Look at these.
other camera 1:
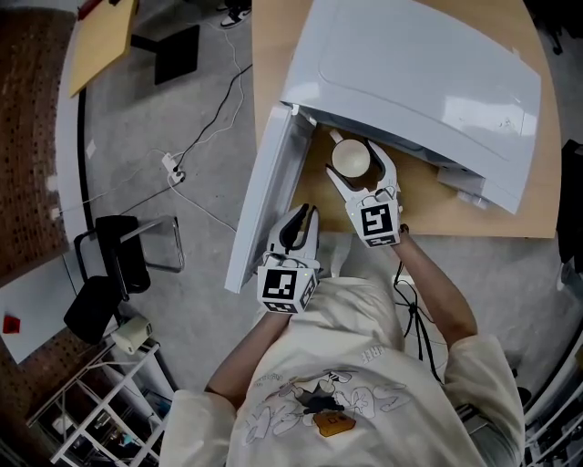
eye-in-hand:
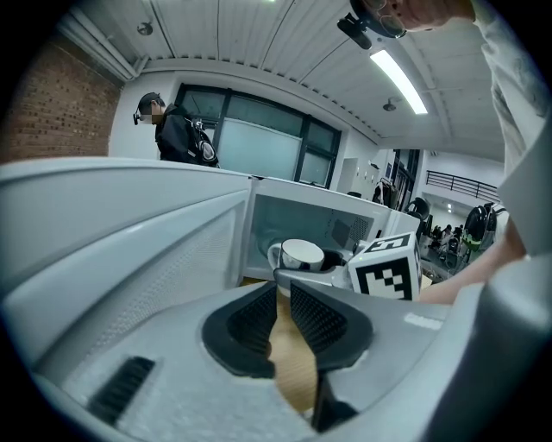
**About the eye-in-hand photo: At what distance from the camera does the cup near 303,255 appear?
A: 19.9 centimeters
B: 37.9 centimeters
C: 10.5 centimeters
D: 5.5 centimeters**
A

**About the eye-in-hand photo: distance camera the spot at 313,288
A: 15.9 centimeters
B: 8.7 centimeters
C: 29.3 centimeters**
B

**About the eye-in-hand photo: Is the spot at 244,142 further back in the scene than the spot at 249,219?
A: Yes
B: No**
A

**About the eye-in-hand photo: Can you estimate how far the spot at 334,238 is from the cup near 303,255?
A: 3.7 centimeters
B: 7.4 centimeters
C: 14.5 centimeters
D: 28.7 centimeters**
D

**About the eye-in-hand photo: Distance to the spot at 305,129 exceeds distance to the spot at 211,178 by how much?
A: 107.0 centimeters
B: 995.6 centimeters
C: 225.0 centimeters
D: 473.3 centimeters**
C

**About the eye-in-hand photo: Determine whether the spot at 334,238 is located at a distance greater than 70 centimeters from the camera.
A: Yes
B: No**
B

